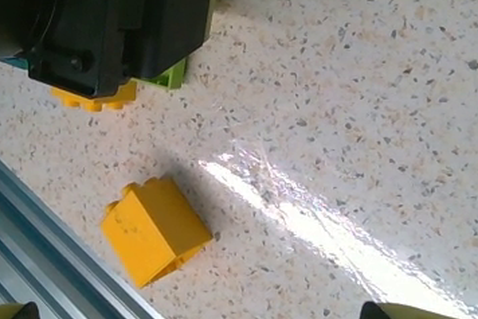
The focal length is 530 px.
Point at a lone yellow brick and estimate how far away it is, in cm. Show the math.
Pixel: (153, 228)
Opposite edges: (116, 253), (188, 201)
Span in pixels = sqrt((188 - 116)^2 + (253 - 201)^2) = 89 px
Actual span ≈ 4.3 cm
Distance from the camera = focal length * actual span / span in pixels = 530 * 4.3 / 89 = 25.6 cm
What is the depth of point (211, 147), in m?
0.258
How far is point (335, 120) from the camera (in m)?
0.221
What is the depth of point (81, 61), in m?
0.166
